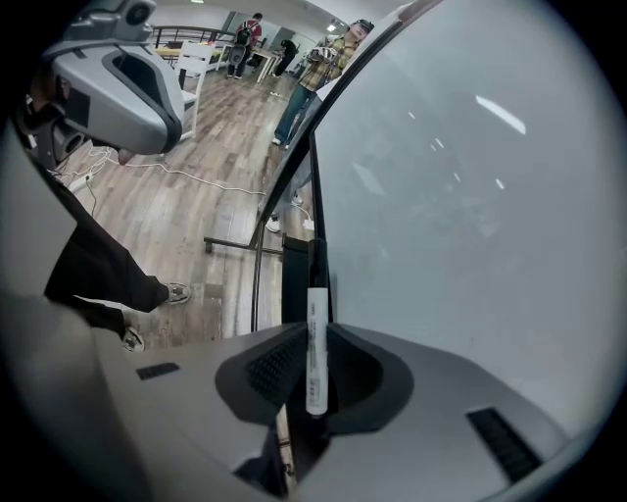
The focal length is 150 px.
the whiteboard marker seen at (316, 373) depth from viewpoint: 101mm
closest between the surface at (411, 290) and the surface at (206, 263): The surface at (411, 290)
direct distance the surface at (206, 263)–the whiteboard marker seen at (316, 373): 945mm
